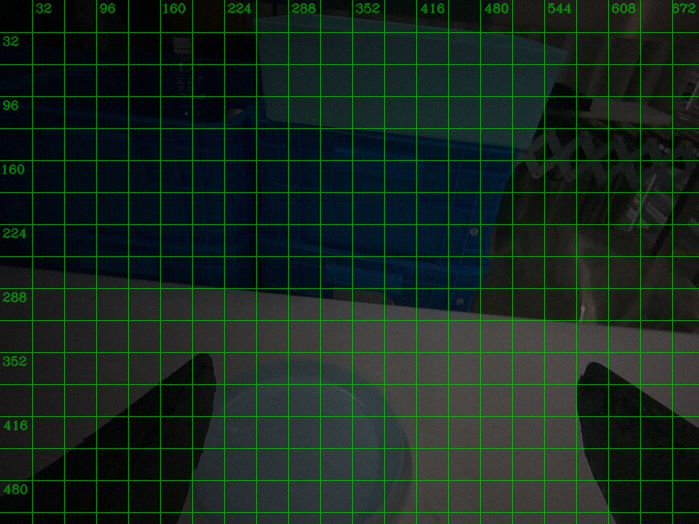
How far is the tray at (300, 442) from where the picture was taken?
39 cm
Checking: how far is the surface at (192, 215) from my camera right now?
54 cm
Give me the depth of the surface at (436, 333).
54 cm
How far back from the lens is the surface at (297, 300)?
57 cm
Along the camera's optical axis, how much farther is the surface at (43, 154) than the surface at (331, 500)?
16 cm
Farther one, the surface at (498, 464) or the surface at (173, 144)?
the surface at (173, 144)
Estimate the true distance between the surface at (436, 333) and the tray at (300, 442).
22 cm
